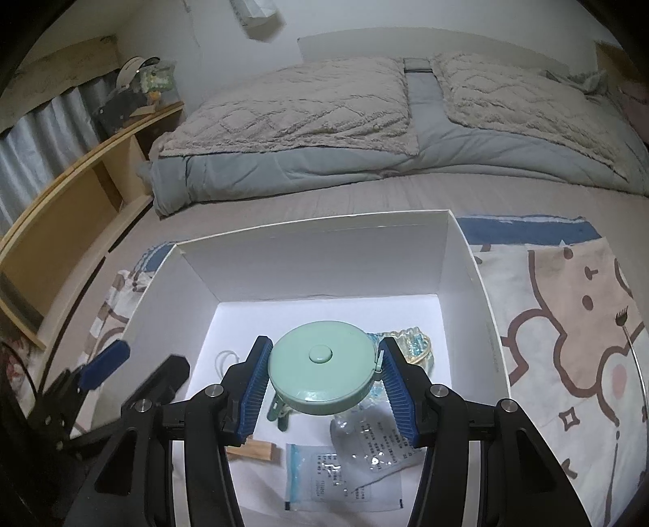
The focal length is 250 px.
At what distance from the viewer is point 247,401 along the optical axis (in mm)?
74

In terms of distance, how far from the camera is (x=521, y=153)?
1.351 ft

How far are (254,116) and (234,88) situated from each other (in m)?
0.270

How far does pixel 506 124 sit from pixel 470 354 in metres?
0.610

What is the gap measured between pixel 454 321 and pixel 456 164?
18.08 inches

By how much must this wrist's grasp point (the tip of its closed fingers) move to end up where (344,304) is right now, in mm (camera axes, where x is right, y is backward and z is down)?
(20, -166, -7)

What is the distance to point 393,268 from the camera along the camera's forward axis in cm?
25.4

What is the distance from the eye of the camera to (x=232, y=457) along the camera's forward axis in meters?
0.190

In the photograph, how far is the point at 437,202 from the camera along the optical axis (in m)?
0.427

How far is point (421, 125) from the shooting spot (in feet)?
1.580

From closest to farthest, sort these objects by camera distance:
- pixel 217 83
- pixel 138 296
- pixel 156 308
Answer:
pixel 156 308 < pixel 138 296 < pixel 217 83

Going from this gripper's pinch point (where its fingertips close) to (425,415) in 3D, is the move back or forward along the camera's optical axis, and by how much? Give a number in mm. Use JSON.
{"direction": "back", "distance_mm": 63}

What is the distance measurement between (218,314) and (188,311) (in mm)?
54

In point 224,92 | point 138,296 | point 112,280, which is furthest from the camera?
point 224,92

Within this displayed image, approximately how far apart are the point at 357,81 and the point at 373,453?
0.760 m

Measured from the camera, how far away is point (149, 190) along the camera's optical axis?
2.413 feet

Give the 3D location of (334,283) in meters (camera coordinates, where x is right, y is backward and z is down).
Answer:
(0.009, -0.284, 0.005)

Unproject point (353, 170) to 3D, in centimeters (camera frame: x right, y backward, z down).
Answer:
(6.0, -52.2, -24.4)

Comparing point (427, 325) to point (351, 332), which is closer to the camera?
point (351, 332)

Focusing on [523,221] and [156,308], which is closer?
[156,308]

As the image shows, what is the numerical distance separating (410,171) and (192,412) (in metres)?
0.585

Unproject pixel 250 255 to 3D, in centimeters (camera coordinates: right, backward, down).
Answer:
(-8.3, -26.5, -2.6)

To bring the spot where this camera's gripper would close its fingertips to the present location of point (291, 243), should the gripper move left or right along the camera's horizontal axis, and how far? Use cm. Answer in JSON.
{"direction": "left", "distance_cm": 3.6}

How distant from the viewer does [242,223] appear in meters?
0.505

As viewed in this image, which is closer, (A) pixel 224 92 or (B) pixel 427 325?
(B) pixel 427 325

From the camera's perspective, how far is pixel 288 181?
1.785ft

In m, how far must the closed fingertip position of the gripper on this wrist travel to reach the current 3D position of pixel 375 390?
0.107
